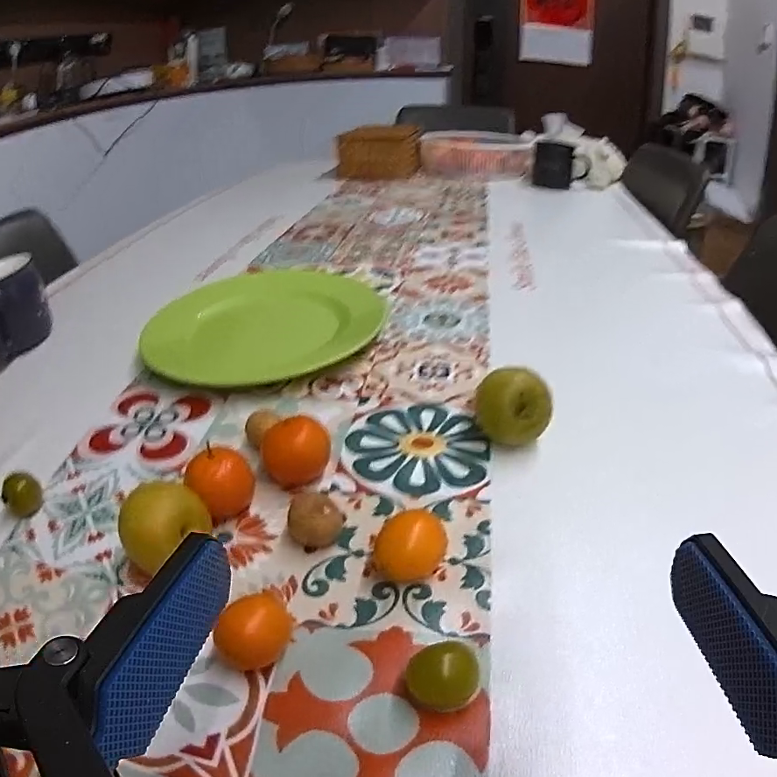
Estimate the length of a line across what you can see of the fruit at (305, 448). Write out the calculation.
Actual span ≈ 4.2 cm
Edges: (261, 464), (331, 440)
Span in the image = √((331 - 261)² + (464 - 440)²) = 74 px
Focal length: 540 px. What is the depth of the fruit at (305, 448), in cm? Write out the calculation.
Depth = focal length × actual span / span in the image = 540 × 4.2 / 74 = 30.6 cm
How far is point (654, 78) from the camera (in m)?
2.07
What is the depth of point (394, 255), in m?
0.64
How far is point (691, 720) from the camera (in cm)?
17.9
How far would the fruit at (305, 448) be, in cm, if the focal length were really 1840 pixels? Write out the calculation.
Depth = focal length × actual span / span in the image = 1840 × 4.2 / 74 = 104.4 cm
